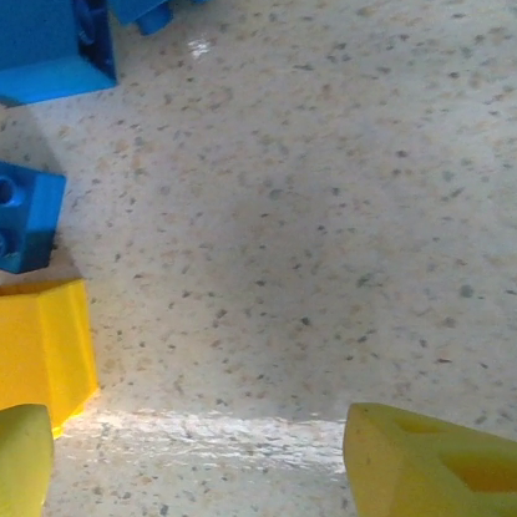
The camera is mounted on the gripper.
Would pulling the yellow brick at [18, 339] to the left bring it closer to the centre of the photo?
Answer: no
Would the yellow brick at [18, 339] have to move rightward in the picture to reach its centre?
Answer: yes
